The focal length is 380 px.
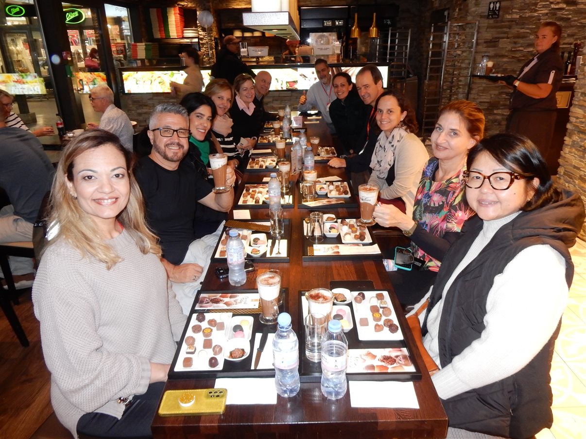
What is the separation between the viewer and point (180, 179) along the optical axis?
2.62 metres

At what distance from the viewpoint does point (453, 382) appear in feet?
4.49

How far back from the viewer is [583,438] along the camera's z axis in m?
1.99

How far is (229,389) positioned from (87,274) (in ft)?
2.13

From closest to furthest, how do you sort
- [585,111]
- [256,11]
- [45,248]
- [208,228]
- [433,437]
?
[433,437] < [45,248] < [256,11] < [208,228] < [585,111]

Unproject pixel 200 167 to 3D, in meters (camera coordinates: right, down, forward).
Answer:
(-0.78, -0.44, 3.21)

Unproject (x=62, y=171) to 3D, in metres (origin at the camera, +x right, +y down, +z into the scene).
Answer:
(-0.87, -0.18, 1.44)

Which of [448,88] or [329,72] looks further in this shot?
[448,88]

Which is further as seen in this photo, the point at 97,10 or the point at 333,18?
the point at 333,18

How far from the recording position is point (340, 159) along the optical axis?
3.65 m

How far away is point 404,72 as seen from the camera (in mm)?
9984

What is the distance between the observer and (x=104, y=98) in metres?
4.84

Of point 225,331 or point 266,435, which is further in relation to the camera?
point 225,331

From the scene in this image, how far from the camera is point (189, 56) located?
6625 mm

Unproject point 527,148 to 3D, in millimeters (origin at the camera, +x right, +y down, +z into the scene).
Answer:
(871, -265, 1416)

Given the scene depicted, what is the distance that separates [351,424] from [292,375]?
8.8 inches

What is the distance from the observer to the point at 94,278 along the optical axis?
138 cm

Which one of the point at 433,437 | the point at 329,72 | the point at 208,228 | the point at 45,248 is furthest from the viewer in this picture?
the point at 329,72

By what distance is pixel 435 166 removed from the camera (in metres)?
2.43

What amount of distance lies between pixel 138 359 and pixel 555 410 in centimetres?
225

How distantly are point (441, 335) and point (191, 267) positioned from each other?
1.37 metres

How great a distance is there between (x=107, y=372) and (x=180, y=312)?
588mm

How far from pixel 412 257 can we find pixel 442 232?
262 millimetres
